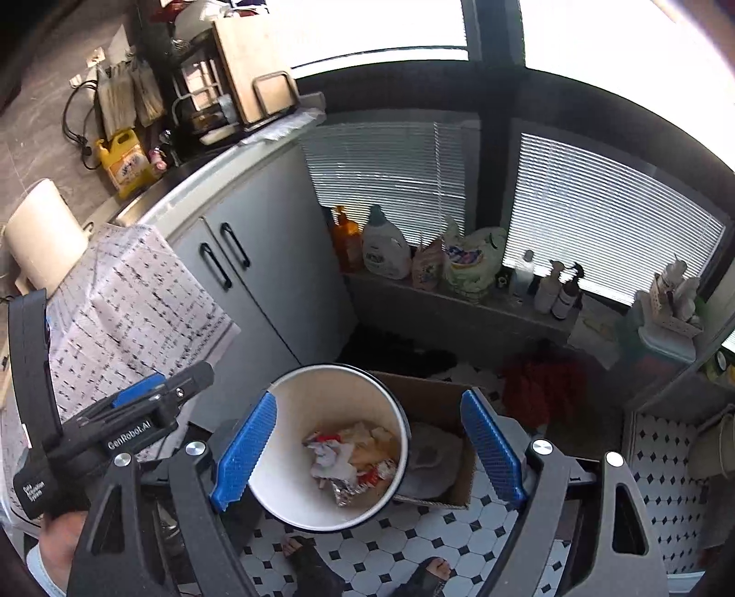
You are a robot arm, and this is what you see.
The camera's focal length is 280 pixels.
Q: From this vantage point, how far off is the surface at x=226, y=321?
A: 0.541 meters
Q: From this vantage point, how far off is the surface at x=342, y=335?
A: 1.100 meters
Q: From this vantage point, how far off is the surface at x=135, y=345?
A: 0.355 meters
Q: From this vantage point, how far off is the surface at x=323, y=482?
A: 0.499 meters
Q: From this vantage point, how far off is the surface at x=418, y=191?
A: 0.753 meters
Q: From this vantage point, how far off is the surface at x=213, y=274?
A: 0.510 meters
